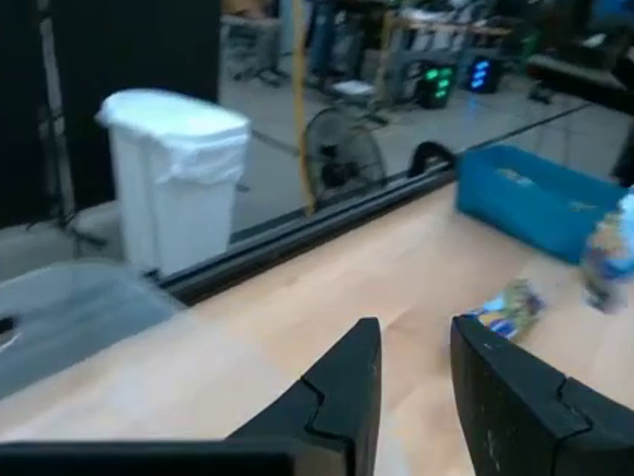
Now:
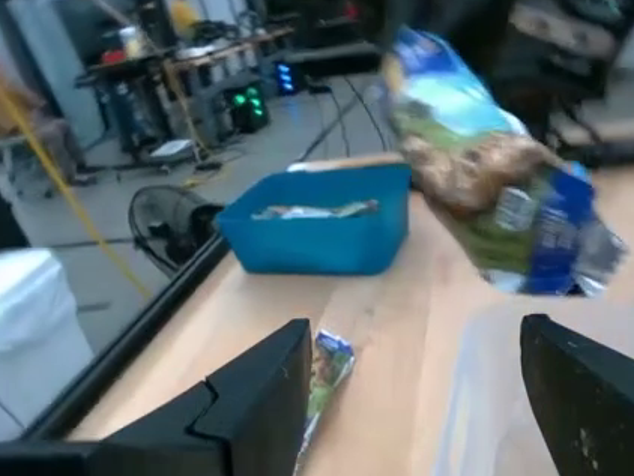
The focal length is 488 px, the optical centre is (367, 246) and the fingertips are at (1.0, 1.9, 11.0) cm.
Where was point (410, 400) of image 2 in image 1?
[588, 360]
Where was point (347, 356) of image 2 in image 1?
[541, 306]
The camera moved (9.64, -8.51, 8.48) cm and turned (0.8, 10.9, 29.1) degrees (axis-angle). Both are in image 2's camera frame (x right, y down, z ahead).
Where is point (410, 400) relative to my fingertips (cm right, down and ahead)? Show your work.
In image 1: (588, 360)
Lens distortion: small
With the camera's turn undone = (588, 360) rotated by (-0.8, -10.9, -29.1) degrees = (514, 267)
Disparity in y = 267 - 400 = -133 px
Pixels from centre = 267 - 246 = 21 px
Depth = (focal length · move down - pixels from centre · move ahead) / disparity = (488 · (-8.51) - 21 · 8.48) / (-133) = (-4152.88 - 178.08) / (-133) = -4330.96 / (-133) = 32.6 cm
Right of the camera = (x - centre x) · depth / focal length = (410 - 367) · 32.6 / 488 = 2.9 cm
Down from the camera = (y - centre y) · depth / focal length = (400 - 246) · 32.6 / 488 = 10.3 cm
From the fingertips = (right, down, depth) - fingertips = (2.9, 10.3, 32.6) - (1.0, 1.9, 11.0) = (1.9, 8.4, 21.6) cm
Would closing now pinch that exact spot? no
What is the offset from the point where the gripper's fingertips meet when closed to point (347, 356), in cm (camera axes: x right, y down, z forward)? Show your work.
In image 1: (541, 306)
Lens distortion: small
With the camera's turn undone = (541, 306) rotated by (-0.8, -10.9, -29.1) degrees = (454, 244)
Disparity in y = 244 - 356 = -112 px
Pixels from centre = 244 - 246 = -2 px
Depth = (focal length · move down - pixels from centre · move ahead) / disparity = (488 · (-8.51) - (-2) · 8.48) / (-112) = (-4152.88 - (-16.96)) / (-112) = -4135.92 / (-112) = 36.9 cm
Right of the camera = (x - centre x) · depth / focal length = (347 - 367) · 36.9 / 488 = -1.5 cm
Down from the camera = (y - centre y) · depth / focal length = (356 - 246) · 36.9 / 488 = 8.3 cm
From the fingertips = (right, down, depth) - fingertips = (-1.5, 8.3, 36.9) - (1.0, 1.9, 11.0) = (-2.5, 6.4, 25.9) cm
Would closing now pinch that exact spot? no
